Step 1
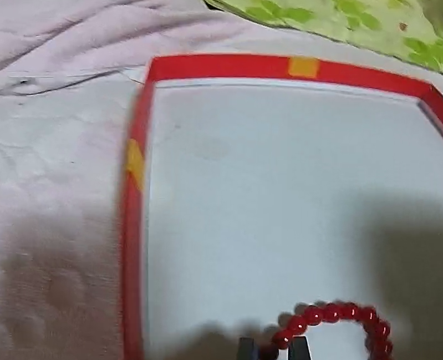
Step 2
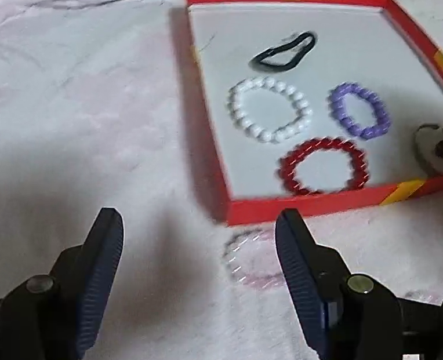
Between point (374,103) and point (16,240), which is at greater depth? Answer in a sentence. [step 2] My answer is point (374,103).
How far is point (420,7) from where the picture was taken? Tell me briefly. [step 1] Somewhere near 57.5 centimeters.
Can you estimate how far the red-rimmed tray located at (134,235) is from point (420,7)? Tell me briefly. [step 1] ~73.9 centimeters
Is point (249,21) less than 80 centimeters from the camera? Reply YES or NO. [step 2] YES
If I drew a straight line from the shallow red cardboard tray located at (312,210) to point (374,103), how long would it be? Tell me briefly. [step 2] About 12.9 centimeters.
